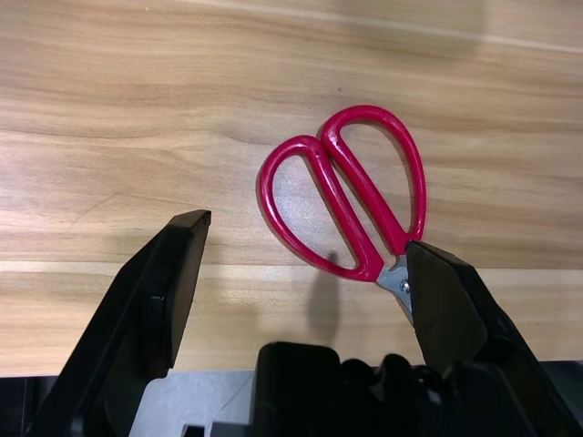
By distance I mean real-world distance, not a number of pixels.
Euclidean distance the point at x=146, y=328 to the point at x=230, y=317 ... 0.099 metres
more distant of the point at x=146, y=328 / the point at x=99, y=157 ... The point at x=99, y=157
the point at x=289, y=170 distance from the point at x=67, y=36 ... 0.129 metres
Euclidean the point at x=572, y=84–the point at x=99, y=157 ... 0.259 metres
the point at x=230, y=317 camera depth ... 0.175 metres
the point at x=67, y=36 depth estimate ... 0.179 metres
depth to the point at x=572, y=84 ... 0.200 metres
